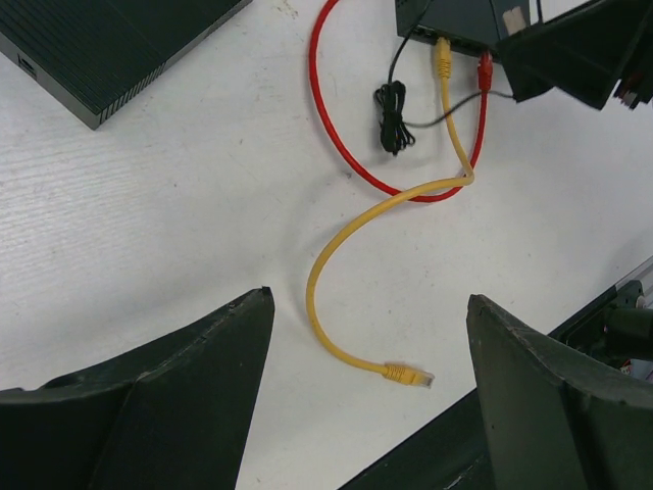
closer to the fingertips — the red plug at [486, 61] or the ribbed black box at [92, 46]?
The ribbed black box.
which way must the yellow plug at [444, 46] travel sideways to end up centred in the photo?
Left.
Which way does the ribbed black box at [92, 46] need to move relative to the camera to reach the yellow plug at [444, 46], farther or closer?
Farther.
